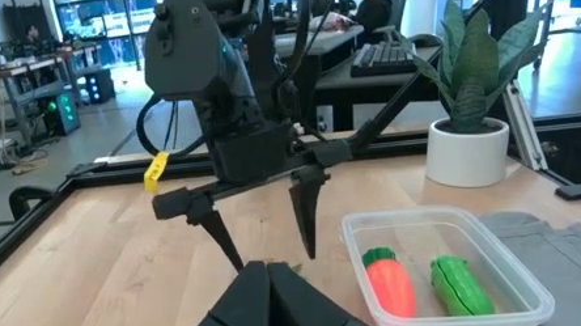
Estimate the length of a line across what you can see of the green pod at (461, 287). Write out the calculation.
Real size ≈ 3.3 cm
Opposite edges: (441, 301), (476, 279)
Size in the image = √((476 − 441)² + (301 − 279)²) = 41 px
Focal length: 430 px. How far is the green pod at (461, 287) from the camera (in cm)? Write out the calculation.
Depth = focal length × real size ÷ size in the image = 430 × 3.3 ÷ 41 = 34.6 cm
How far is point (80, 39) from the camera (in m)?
4.726
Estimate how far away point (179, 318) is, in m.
0.401
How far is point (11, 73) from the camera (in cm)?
408.3
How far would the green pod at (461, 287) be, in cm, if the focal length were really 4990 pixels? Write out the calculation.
Depth = focal length × real size ÷ size in the image = 4990 × 3.3 ÷ 41 = 401.6 cm
